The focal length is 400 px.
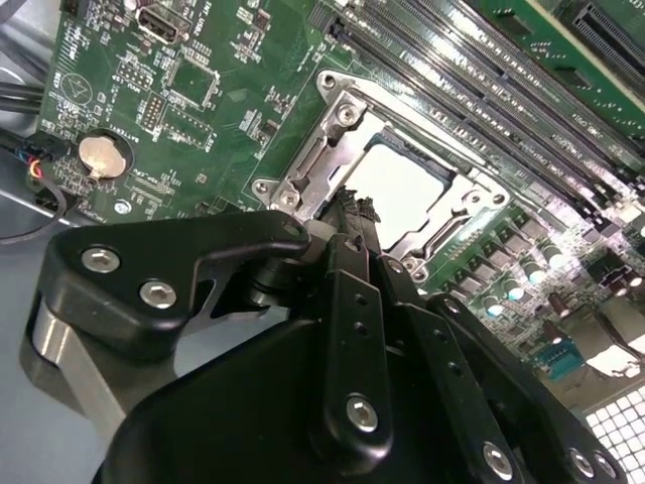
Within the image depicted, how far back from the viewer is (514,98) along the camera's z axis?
15.5cm

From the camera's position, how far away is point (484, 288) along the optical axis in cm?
21.5

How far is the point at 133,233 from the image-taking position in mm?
80

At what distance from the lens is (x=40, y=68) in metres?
0.171

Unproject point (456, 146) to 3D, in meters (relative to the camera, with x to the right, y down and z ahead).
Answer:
(0.057, -0.039, 0.168)

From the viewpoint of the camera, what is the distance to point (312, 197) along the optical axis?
0.179 m

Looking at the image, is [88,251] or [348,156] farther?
[348,156]

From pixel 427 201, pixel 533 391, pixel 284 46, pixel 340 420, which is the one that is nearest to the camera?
pixel 340 420

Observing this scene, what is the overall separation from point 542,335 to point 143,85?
0.246 metres

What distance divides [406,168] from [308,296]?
0.084 metres

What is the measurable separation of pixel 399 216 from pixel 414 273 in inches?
1.64

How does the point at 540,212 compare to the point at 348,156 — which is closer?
the point at 348,156

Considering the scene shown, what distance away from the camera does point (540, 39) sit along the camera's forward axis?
4.97 inches

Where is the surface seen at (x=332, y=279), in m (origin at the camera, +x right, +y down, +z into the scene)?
(0.003, 0.010, 0.098)

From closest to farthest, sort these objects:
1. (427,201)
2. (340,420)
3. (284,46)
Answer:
(340,420) < (284,46) < (427,201)

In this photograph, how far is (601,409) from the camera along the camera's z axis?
21.2 cm

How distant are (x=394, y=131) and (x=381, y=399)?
0.121 metres

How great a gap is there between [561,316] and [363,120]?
150 mm

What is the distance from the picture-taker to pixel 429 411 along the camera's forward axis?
7.6 cm

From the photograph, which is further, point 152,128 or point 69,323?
point 152,128

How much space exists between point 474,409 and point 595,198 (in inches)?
5.73

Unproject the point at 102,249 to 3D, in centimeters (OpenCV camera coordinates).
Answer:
(-4.0, 0.2, 7.3)

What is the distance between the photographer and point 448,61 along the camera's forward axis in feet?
0.487
